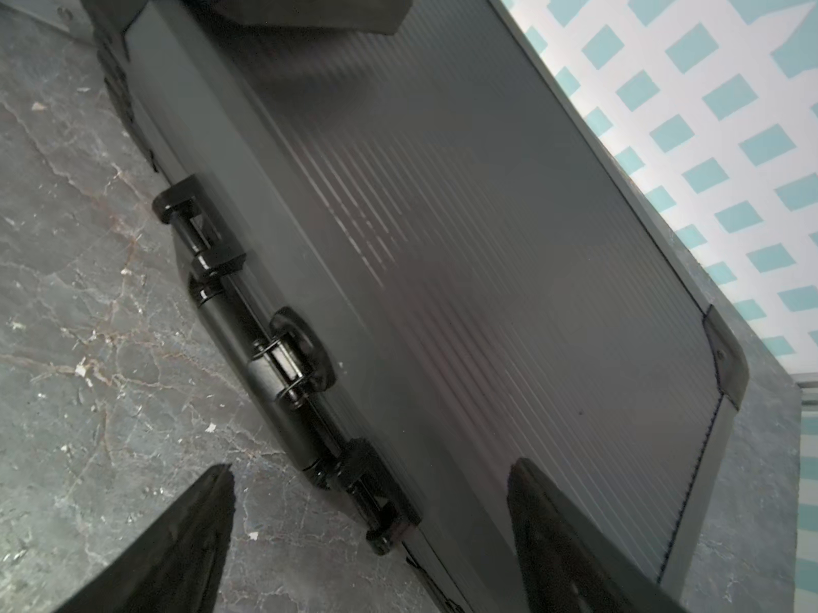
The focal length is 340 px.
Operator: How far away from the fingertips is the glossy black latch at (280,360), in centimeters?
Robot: 5.2 centimeters
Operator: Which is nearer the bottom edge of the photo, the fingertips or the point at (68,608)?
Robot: the point at (68,608)
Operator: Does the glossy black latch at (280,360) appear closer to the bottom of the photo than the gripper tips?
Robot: no
